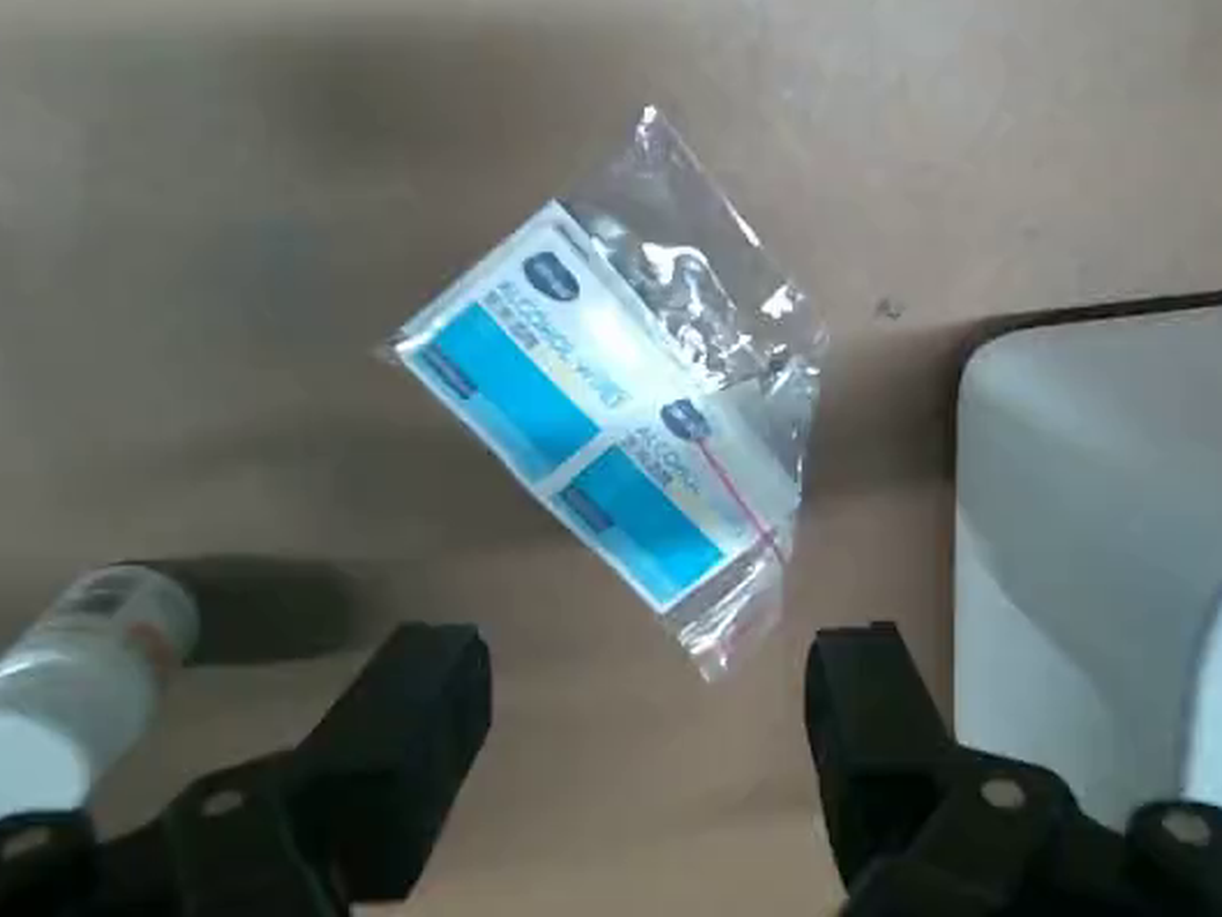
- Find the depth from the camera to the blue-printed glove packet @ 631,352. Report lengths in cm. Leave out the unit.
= 22.7
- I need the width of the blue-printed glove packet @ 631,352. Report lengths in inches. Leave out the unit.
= 4.2
